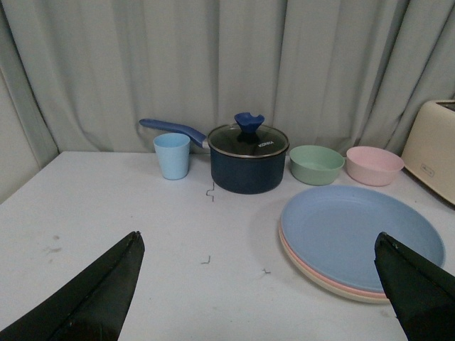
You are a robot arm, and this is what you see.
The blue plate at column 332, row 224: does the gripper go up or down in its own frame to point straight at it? It's down.
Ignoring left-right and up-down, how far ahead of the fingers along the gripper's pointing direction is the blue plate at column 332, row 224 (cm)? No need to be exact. About 30 cm.
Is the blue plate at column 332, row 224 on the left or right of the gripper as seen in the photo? Looks like right.
